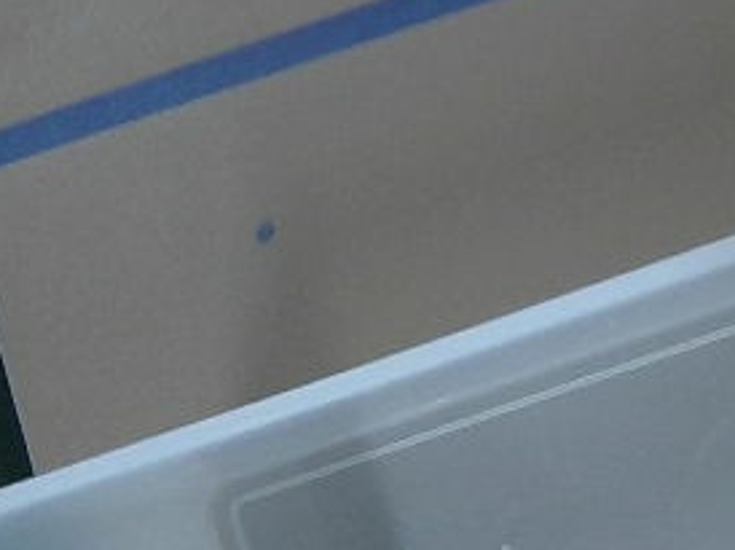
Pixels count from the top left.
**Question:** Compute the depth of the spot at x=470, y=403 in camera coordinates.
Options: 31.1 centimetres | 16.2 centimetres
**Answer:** 31.1 centimetres

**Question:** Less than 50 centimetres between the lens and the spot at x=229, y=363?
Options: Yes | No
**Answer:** Yes

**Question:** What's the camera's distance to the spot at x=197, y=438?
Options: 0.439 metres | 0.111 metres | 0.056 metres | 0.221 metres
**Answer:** 0.221 metres

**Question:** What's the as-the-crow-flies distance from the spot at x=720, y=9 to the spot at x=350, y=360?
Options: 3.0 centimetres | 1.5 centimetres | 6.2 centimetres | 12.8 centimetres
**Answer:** 12.8 centimetres

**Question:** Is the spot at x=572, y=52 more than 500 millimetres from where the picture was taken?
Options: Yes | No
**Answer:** No

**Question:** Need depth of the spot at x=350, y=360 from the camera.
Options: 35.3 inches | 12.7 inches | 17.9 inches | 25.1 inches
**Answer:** 12.7 inches

